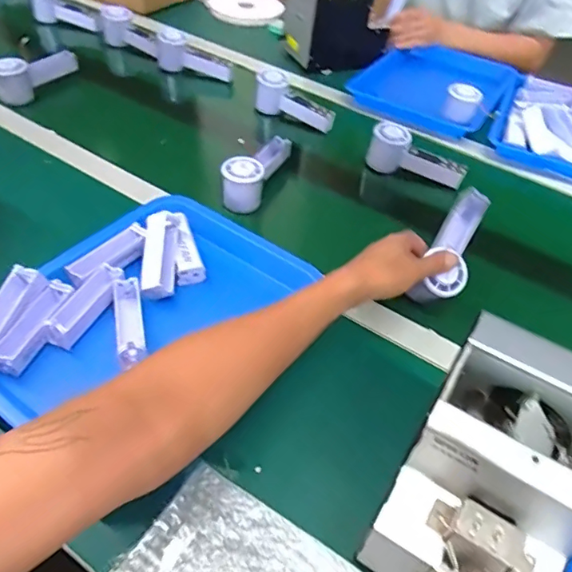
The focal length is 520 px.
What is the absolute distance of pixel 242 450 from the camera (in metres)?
0.480

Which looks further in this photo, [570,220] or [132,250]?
[570,220]

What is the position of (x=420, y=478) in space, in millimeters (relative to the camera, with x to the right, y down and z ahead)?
(100, 144, 388)

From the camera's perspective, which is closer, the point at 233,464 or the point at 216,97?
the point at 233,464

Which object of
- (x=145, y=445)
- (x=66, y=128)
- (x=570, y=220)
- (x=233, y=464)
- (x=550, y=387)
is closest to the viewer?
(x=145, y=445)

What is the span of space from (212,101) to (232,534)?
2.944ft

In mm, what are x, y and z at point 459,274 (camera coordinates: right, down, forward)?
(198, -13, 592)

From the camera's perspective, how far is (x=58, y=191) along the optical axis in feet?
2.576

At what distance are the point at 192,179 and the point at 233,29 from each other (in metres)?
0.403

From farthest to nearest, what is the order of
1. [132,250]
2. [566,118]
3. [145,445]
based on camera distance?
[566,118]
[132,250]
[145,445]

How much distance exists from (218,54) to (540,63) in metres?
0.833

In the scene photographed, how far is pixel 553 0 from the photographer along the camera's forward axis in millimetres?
1197

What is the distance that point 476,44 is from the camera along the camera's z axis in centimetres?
125.9

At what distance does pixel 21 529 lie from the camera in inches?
10.18

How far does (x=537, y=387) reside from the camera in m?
0.397

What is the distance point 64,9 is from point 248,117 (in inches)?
20.59

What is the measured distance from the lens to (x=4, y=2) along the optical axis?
1.428 m

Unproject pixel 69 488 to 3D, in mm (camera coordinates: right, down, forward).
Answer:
(-117, 110, 281)

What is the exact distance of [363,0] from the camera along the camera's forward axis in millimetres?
1038

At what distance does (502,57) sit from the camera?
1280 mm

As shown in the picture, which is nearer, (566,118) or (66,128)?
(566,118)

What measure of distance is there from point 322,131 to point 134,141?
1.515ft

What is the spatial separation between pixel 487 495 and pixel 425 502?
0.046m
